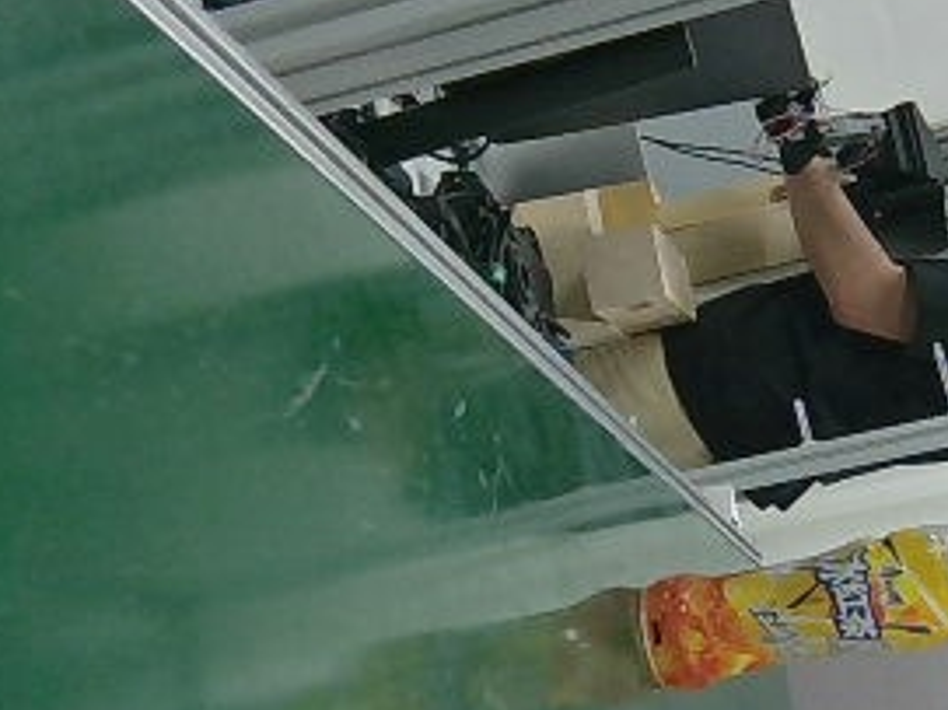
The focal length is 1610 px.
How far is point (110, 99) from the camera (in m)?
0.383
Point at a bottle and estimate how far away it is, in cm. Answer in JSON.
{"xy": [914, 589], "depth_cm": 99.4}
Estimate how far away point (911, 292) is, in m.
1.919
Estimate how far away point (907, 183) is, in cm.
209.9
